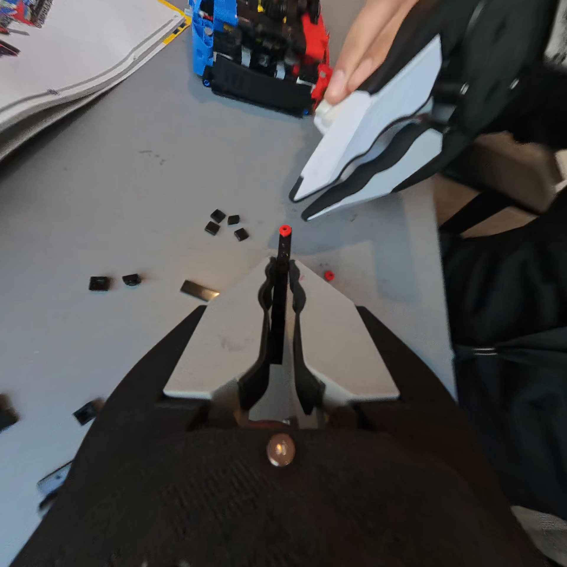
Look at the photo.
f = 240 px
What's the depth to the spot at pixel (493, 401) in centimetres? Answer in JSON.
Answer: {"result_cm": 22.9}
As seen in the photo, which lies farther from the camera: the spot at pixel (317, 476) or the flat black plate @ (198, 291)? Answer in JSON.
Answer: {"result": "flat black plate @ (198, 291)"}
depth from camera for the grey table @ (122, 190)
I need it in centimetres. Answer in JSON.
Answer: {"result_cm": 16.1}
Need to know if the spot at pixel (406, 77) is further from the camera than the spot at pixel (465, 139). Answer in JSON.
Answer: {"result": false}
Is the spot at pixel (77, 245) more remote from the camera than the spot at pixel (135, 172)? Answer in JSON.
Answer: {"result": false}
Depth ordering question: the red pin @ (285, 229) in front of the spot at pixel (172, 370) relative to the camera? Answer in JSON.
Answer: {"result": false}
